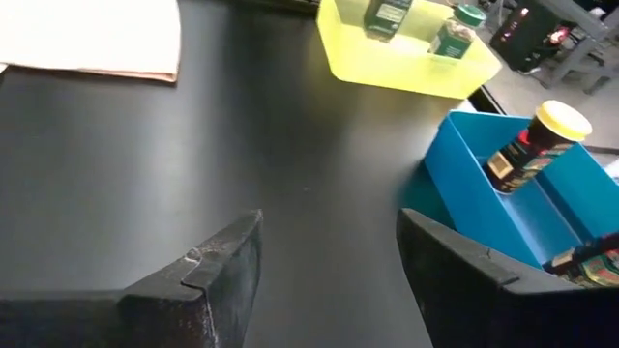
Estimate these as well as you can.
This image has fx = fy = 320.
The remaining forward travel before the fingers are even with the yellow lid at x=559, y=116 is 9 inches.
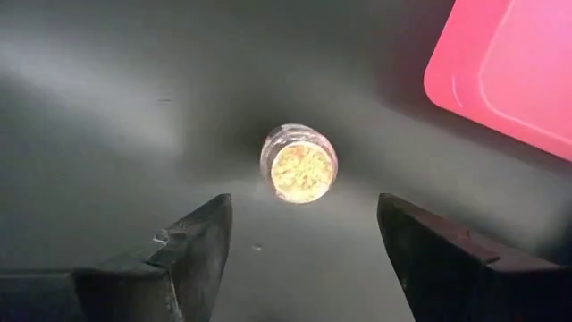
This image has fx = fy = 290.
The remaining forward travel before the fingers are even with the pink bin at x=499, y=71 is 4 inches.
